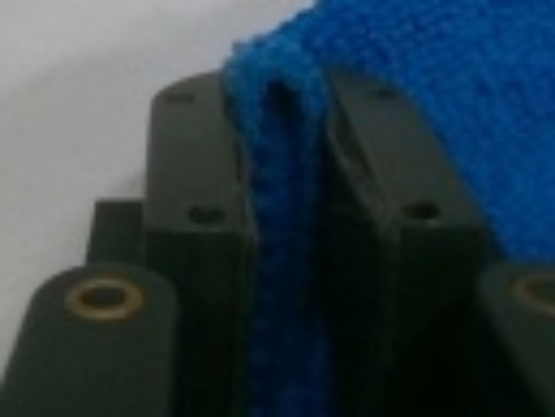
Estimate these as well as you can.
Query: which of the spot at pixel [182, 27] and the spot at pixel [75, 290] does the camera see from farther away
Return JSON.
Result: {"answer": "spot at pixel [182, 27]"}
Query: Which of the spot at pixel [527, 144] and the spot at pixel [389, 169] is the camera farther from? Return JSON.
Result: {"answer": "spot at pixel [527, 144]"}
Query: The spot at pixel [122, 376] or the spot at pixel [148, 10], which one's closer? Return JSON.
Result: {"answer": "spot at pixel [122, 376]"}
